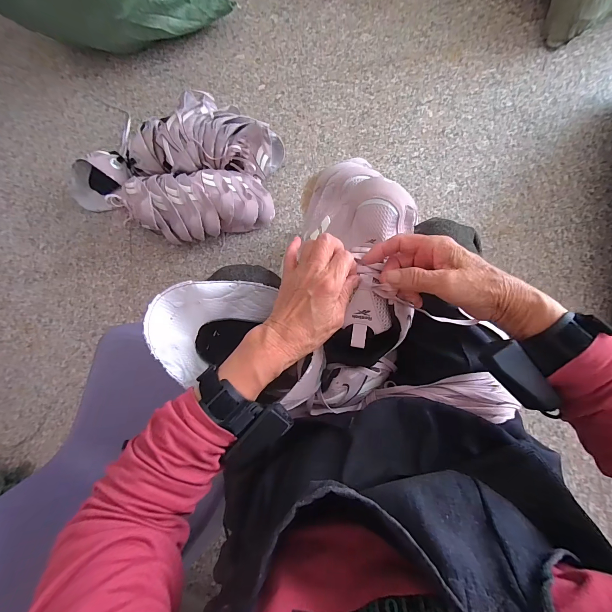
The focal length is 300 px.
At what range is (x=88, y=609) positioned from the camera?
0.647 feet

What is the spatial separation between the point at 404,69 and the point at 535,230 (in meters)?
0.621

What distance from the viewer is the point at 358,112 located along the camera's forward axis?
0.917 metres

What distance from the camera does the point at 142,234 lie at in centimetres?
95.5

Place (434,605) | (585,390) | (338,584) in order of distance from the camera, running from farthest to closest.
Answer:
(585,390), (338,584), (434,605)

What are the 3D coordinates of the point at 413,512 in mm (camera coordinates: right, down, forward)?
(86, 164, 244)

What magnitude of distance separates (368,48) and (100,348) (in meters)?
1.122

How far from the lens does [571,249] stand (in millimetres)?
804

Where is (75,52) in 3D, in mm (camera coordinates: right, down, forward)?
(-783, -864, 1025)

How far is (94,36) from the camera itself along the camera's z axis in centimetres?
91.5

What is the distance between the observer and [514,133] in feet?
2.810

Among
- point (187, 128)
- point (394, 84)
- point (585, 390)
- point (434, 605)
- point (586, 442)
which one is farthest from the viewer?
point (394, 84)

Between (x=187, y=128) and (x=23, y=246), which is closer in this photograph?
(x=187, y=128)

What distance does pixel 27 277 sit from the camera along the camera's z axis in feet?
3.255

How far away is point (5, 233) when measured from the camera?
1011 mm

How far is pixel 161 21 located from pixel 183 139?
0.440 m

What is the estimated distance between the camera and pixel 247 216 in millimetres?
833

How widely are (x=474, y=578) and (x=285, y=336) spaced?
0.219m

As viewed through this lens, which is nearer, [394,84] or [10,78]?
[394,84]

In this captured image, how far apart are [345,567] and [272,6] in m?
1.413

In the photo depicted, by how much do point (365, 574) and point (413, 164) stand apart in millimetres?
942

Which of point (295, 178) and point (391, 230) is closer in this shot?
point (391, 230)

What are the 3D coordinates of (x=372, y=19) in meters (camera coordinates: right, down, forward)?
(0.213, -0.914, 0.942)
